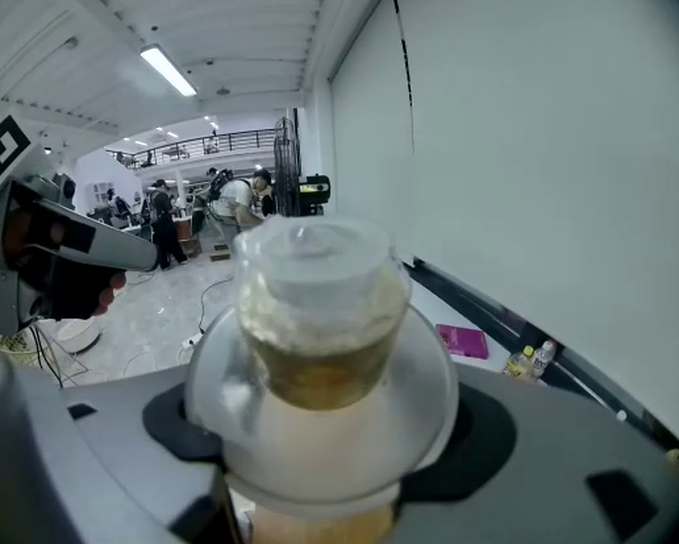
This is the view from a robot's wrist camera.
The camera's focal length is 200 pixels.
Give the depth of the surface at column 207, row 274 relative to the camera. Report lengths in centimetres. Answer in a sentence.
The range from the camera to the surface at column 207, row 274 is 263.0 centimetres.
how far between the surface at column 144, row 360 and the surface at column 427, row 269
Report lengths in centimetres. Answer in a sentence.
Taking depth into account, the surface at column 144, row 360 and the surface at column 427, row 269 are 232.6 centimetres apart.
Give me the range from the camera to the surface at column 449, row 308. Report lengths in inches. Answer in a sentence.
The range from the camera to the surface at column 449, row 308 is 44.0 inches.
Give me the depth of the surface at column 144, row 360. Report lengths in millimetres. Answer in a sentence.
The surface at column 144, row 360 sits 1101 millimetres from the camera.
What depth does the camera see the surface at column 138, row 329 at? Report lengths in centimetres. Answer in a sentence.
The surface at column 138, row 329 appears at a camera distance of 140.5 centimetres.
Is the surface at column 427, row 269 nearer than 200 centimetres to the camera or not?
yes
